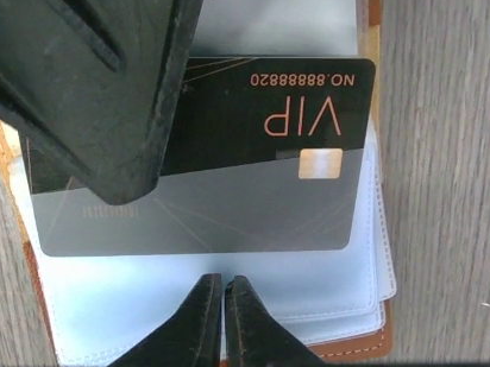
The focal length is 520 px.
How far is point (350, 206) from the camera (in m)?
0.14
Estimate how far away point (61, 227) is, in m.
0.14
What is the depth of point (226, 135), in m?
0.13
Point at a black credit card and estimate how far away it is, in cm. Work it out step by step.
Location: (252, 194)
Edges: (197, 58), (202, 252)
Span in pixels = √((202 - 197)² + (252 - 58)²) = 194 px
True span ≈ 5.1 cm
Distance = focal length × true span / span in pixels = 520 × 5.1 / 194 = 13.7 cm
